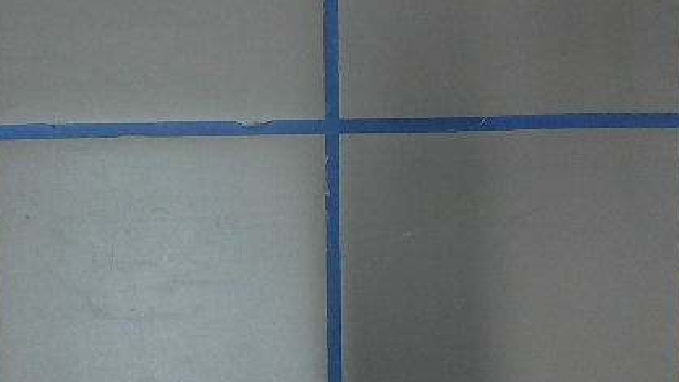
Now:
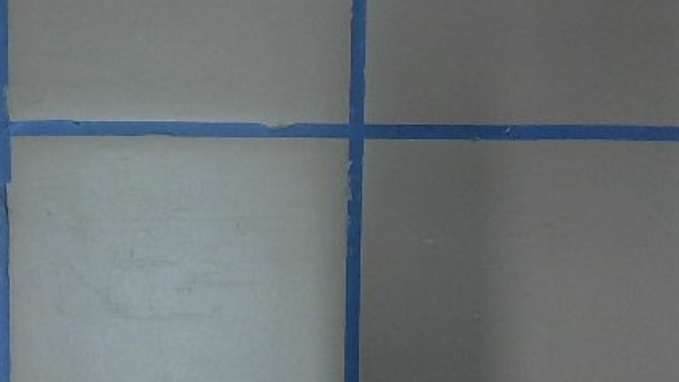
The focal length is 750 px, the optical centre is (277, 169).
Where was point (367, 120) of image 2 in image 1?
[343, 115]
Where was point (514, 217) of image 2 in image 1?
[492, 208]
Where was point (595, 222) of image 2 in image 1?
[573, 211]
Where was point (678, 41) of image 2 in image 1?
[650, 27]
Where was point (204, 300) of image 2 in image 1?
[185, 299]
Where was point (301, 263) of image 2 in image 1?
[281, 259]
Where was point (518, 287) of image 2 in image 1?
[498, 277]
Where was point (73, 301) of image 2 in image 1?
[54, 305]
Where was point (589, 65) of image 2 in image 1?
[562, 54]
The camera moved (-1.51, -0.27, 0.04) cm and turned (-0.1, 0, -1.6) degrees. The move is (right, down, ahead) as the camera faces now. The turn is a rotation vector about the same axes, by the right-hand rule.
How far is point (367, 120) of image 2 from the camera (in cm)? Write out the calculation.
Match in image 1: (343, 115)
Lens distortion: small
Corrected for the turn = (343, 115) rotated by (0.1, 0, 1.6) degrees = (345, 116)
Parallax in x = 345 - 367 = -22 px
Pixels from centre = 345 - 277 = 68 px
Depth = (focal length * move right - pixels from centre * move ahead) / parallax = (750 * (-1.51) - 68 * 0.04) / (-22) = (-1132.5 - 2.72) / (-22) = -1135.22 / (-22) = 51.6 cm
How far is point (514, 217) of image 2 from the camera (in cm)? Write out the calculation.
Match in image 1: (492, 208)
Lens distortion: small
Corrected for the turn = (492, 208) rotated by (0.1, 0, 1.6) degrees = (491, 213)
Parallax in x = 491 - 514 = -23 px
Pixels from centre = 491 - 277 = 214 px
Depth = (focal length * move right - pixels from centre * move ahead) / parallax = (750 * (-1.51) - 214 * 0.04) / (-23) = (-1132.5 - 8.56) / (-23) = -1141.06 / (-23) = 49.6 cm
